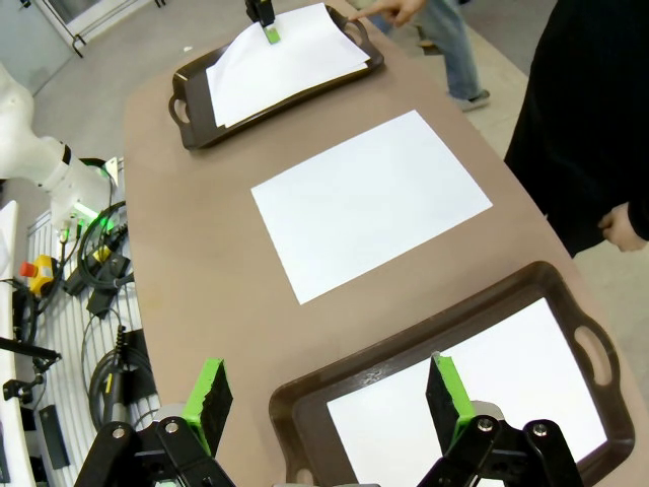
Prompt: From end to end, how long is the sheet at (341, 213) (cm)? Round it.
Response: 30 cm or so.

